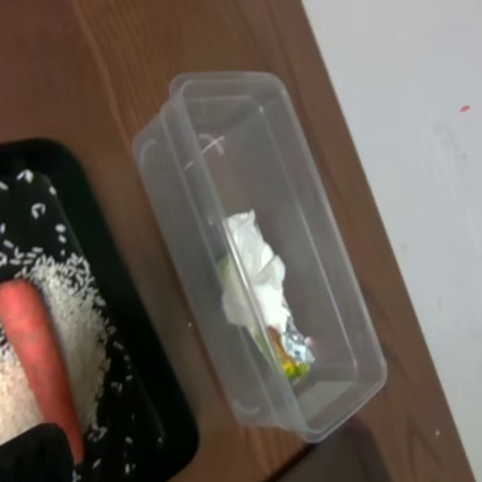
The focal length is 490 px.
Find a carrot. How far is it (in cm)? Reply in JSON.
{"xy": [20, 307], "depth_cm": 33.4}
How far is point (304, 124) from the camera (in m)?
0.638
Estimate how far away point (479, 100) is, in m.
0.583
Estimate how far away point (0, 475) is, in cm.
7.4
